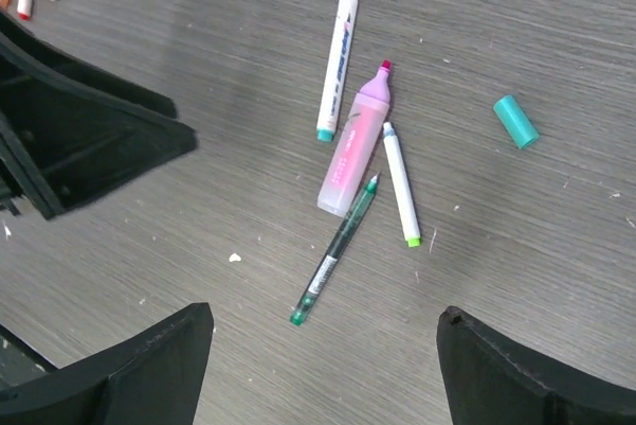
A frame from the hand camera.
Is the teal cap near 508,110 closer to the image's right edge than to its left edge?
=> Yes
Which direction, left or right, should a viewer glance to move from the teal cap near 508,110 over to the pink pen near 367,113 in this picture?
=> Left
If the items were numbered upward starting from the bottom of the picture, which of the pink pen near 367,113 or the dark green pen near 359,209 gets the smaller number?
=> The dark green pen
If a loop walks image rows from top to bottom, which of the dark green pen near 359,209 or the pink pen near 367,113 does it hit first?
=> The pink pen
